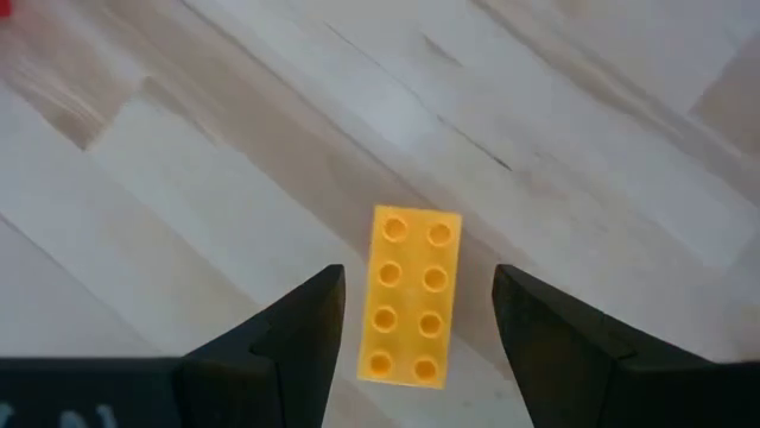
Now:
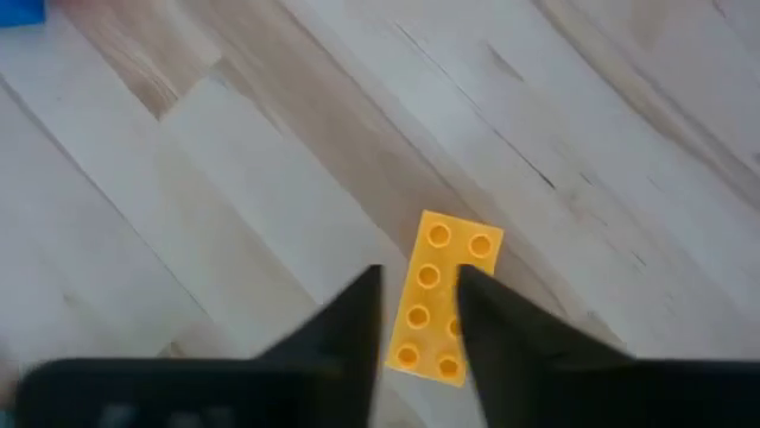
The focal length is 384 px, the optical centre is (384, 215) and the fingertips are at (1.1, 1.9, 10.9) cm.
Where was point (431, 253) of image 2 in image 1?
[389, 249]
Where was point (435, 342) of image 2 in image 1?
[407, 344]
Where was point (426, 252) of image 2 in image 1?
[384, 248]
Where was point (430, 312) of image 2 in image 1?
[397, 312]
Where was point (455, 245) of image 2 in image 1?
[413, 237]
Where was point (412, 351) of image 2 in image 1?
[384, 357]
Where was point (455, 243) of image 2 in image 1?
[413, 234]
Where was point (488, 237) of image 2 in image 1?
[447, 224]
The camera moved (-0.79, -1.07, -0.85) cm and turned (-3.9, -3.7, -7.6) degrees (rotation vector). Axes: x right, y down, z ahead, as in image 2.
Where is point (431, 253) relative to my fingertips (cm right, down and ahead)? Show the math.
Match in image 1: (389, 249)
Lens distortion: small
Without the rotation = (389, 249) rotated by (3.9, 3.7, 7.6) degrees = (411, 225)
Disparity in y = 225 - 253 = -28 px
Pixels from centre = 225 - 215 = 10 px
Depth = (focal length * move down - pixels from centre * move ahead) / disparity = (384 * (-1.07) - 10 * (-0.85)) / (-28) = (-410.88 - (-8.5)) / (-28) = -402.38 / (-28) = 14.4 cm
Right of the camera = (x - centre x) * depth / focal length = (431 - 384) * 14.4 / 384 = 1.8 cm
Down from the camera = (y - centre y) * depth / focal length = (253 - 215) * 14.4 / 384 = 1.4 cm
Offset = (right, down, depth) - fingertips = (1.8, 1.4, 14.4) - (1.1, 1.9, 10.9) = (0.7, -0.5, 3.5) cm
Between the fingers? no
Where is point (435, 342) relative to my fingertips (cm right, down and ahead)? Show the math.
Match in image 1: (407, 344)
Lens distortion: small
Without the rotation = (407, 344) rotated by (3.9, 3.7, 7.6) degrees = (416, 320)
Disparity in y = 320 - 342 = -22 px
Pixels from centre = 320 - 215 = 105 px
Depth = (focal length * move down - pixels from centre * move ahead) / disparity = (384 * (-1.07) - 105 * (-0.85)) / (-22) = (-410.88 - (-89.25)) / (-22) = -321.63 / (-22) = 14.6 cm
Right of the camera = (x - centre x) * depth / focal length = (435 - 384) * 14.6 / 384 = 1.9 cm
Down from the camera = (y - centre y) * depth / focal length = (342 - 215) * 14.6 / 384 = 4.8 cm
Offset = (right, down, depth) - fingertips = (1.9, 4.8, 14.6) - (1.1, 1.9, 10.9) = (0.8, 2.9, 3.7) cm
Between the fingers? no
